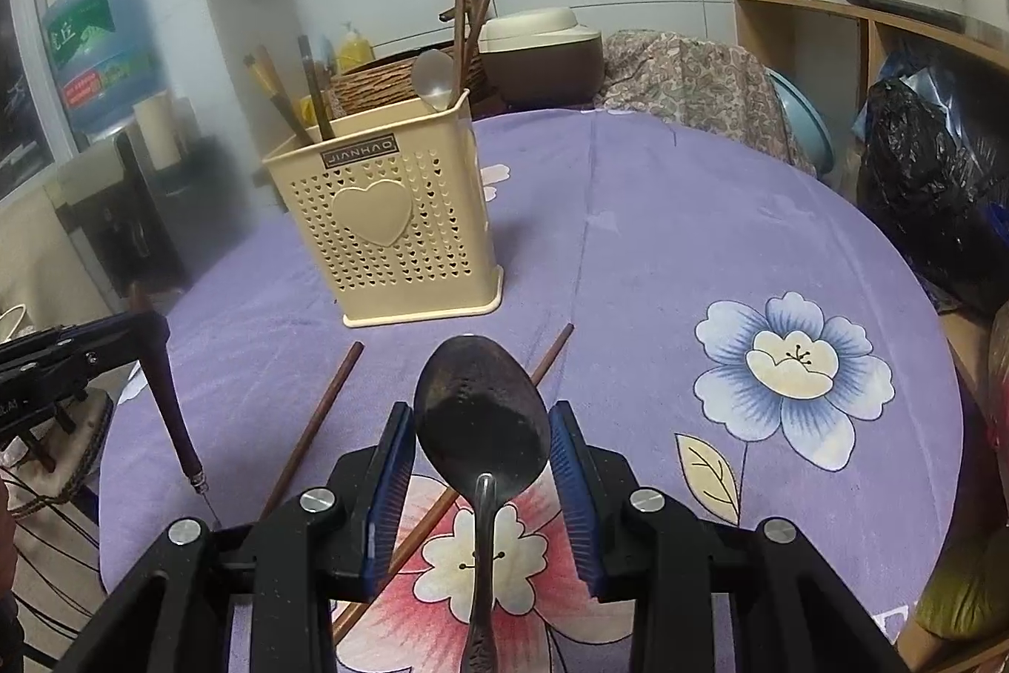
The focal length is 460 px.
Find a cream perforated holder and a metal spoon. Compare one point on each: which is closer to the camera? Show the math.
Cream perforated holder: pixel (387, 200), depth ≈ 29.1 cm
Metal spoon: pixel (481, 424), depth ≈ 10.8 cm
Compare the depths: 10.8 < 29.1
Closer to the camera: metal spoon
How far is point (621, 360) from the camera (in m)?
0.277
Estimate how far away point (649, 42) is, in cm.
74.7
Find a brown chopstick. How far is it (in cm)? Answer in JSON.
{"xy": [415, 538], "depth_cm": 20.9}
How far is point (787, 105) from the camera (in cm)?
80.9
